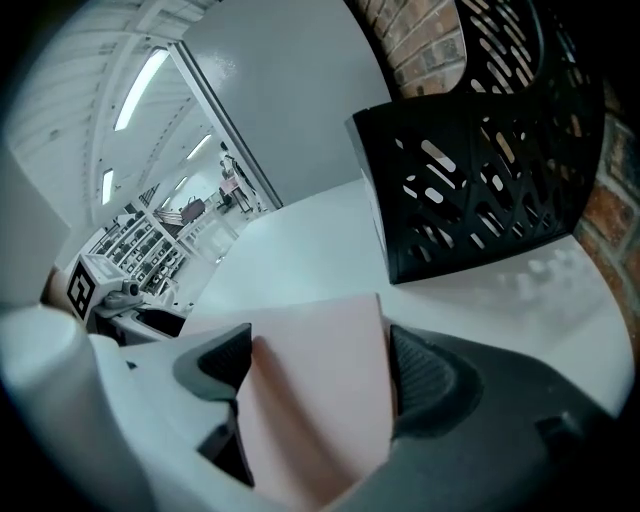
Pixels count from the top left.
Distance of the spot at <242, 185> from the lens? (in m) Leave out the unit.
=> 2.901
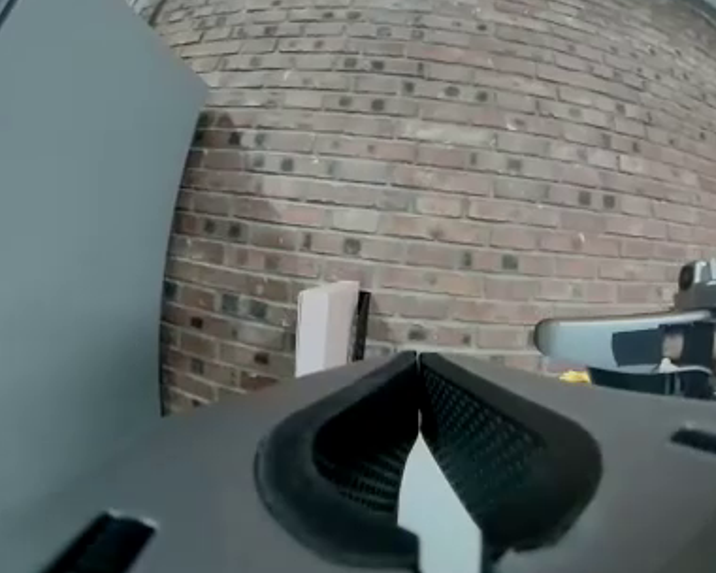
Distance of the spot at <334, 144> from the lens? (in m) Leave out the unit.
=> 0.619
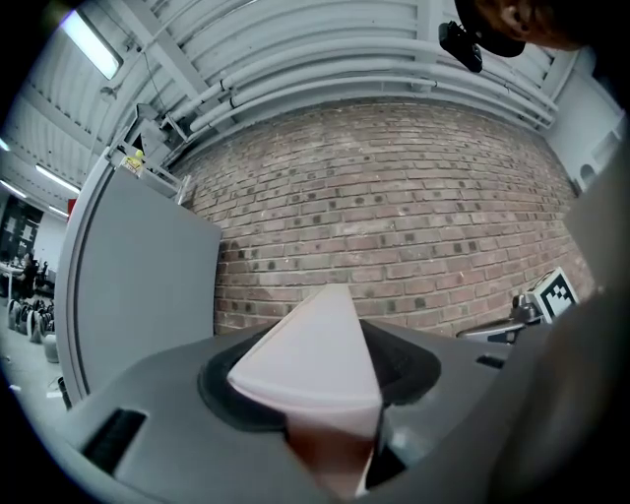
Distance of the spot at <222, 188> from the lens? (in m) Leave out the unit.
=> 0.805
